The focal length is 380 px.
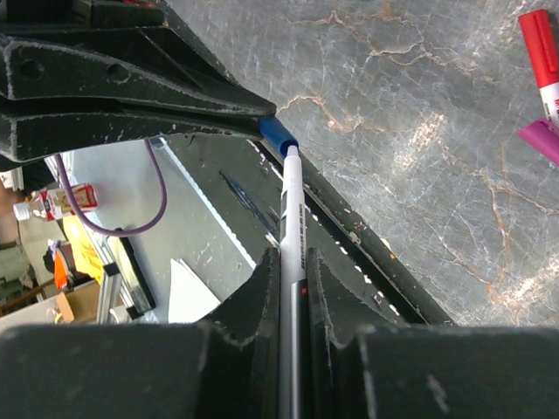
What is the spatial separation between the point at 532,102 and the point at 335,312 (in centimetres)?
20.5

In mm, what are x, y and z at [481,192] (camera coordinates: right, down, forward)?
(134, -11, 241)

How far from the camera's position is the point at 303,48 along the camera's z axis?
318 millimetres

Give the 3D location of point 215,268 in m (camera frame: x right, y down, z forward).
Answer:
(-0.085, 0.079, 0.513)

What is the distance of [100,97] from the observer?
179 millimetres

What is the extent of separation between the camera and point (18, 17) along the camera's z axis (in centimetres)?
15.8

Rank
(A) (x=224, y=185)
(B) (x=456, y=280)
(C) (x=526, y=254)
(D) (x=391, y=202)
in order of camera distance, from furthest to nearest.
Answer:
(A) (x=224, y=185) → (D) (x=391, y=202) → (B) (x=456, y=280) → (C) (x=526, y=254)

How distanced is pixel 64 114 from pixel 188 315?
0.483 metres

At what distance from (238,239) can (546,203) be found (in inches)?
12.47

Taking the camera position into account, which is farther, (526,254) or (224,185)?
(224,185)

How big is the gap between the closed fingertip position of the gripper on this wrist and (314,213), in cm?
21.2

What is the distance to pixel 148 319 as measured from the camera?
2.447ft

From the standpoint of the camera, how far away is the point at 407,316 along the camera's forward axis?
0.314 meters

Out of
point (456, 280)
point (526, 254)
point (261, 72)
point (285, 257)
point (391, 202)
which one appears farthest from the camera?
point (261, 72)

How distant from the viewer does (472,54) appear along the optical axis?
0.224 meters

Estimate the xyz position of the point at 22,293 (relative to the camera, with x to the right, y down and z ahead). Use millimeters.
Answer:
(-2912, 957, 4408)

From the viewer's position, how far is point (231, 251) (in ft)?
1.547

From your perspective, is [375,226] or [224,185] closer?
[375,226]

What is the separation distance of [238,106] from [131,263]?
1.959ft

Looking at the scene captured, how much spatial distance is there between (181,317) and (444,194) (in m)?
0.490

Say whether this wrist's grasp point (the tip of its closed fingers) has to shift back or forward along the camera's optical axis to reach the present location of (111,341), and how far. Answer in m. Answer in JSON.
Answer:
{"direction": "back", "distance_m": 0.117}

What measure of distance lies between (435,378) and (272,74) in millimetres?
353

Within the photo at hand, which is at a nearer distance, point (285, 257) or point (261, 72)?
point (285, 257)

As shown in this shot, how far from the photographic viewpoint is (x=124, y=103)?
18.3 centimetres

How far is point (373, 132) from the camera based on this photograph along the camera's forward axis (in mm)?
289

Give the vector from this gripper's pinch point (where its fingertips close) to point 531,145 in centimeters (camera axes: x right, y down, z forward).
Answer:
(13.0, -5.3, 4.8)

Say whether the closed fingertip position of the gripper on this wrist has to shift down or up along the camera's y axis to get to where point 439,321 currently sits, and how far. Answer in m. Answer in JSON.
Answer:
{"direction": "down", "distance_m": 0.077}
